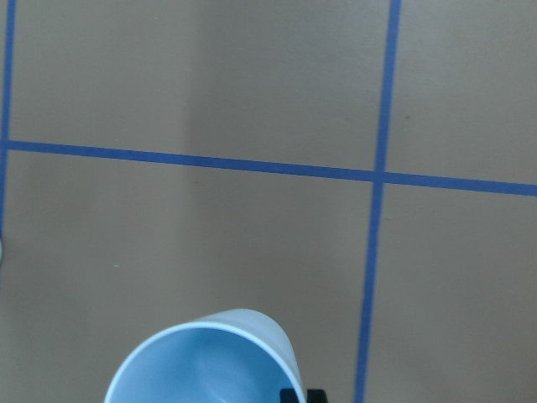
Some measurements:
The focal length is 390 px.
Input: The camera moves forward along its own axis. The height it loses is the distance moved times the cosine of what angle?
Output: 11°
